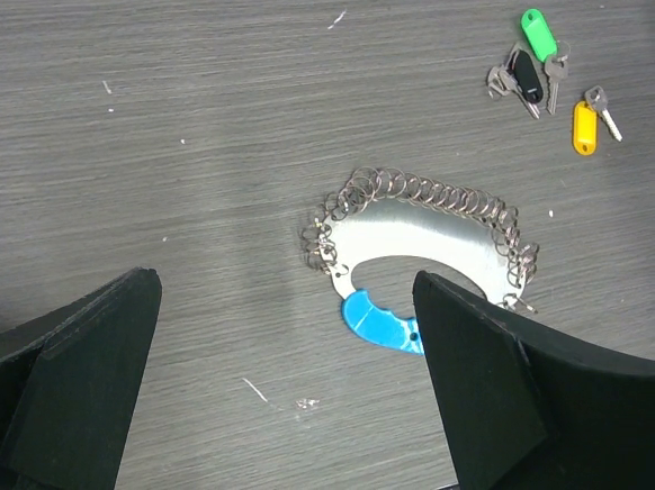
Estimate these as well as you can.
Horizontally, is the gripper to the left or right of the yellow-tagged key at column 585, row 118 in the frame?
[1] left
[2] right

1

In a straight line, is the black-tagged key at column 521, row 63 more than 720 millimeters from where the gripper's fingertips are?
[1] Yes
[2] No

2

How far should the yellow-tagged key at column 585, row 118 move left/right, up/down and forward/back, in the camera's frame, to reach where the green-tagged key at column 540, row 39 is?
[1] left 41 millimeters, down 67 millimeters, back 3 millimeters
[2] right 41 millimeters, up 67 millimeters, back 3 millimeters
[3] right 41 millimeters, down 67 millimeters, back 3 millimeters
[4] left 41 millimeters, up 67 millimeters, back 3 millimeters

4

